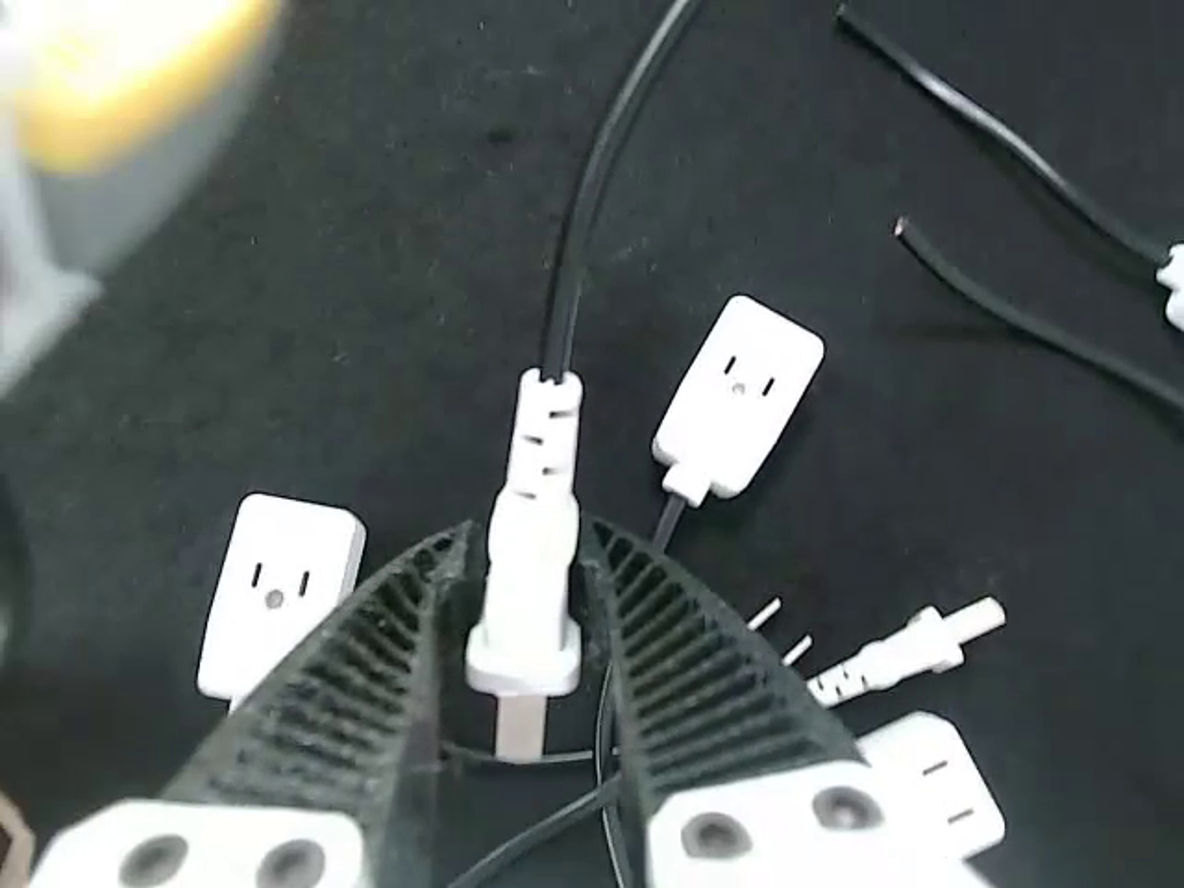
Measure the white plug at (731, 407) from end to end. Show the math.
Actual size ~ 5.7 cm
Edge pixels: (681, 495), (783, 317)
Size in the image = sqrt((783 - 681)**2 + (495 - 317)**2) = 205 px
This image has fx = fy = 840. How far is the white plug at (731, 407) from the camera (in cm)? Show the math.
Distance from the camera = focal length * actual size / size in the image = 840 * 5.7 / 205 = 23.4 cm
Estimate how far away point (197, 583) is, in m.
0.225
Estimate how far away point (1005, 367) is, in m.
0.253
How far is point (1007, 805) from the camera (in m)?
0.219
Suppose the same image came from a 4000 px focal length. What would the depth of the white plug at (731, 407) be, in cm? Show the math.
Distance from the camera = focal length * actual size / size in the image = 4000 * 5.7 / 205 = 111.2 cm
